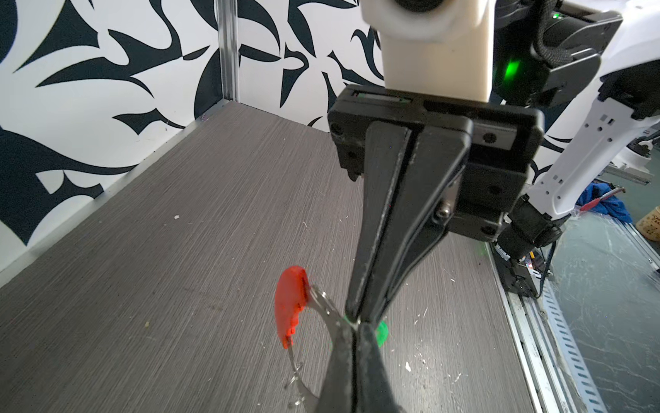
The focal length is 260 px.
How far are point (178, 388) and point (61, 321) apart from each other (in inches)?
6.27

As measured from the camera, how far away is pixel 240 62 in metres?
0.719

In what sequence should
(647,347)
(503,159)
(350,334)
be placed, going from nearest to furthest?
(350,334) < (503,159) < (647,347)

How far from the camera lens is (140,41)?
47.2 cm

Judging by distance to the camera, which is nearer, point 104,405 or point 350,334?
point 350,334

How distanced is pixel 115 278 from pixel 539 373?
0.639 metres

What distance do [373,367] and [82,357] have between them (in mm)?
389

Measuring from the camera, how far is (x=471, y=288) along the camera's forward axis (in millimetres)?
478

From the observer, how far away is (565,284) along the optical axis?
528mm

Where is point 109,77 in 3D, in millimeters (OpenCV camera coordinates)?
(-352, -196, 442)

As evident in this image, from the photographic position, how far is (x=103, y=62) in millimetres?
425

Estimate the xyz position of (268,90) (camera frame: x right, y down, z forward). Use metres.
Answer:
(-0.173, -0.316, 0.756)

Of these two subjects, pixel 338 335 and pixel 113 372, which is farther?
pixel 113 372

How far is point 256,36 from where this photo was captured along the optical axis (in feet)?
2.202

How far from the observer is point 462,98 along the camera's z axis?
0.112m

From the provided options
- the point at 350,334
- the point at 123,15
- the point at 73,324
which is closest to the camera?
the point at 350,334

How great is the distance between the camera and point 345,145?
0.455ft

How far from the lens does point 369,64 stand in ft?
2.155

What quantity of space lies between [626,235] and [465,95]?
1035 mm

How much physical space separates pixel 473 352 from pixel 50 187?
668 millimetres

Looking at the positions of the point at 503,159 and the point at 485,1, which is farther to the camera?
the point at 503,159

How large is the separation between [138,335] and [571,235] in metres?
0.941

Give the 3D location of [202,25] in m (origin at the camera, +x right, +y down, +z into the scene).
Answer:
(-0.286, -0.385, 0.598)
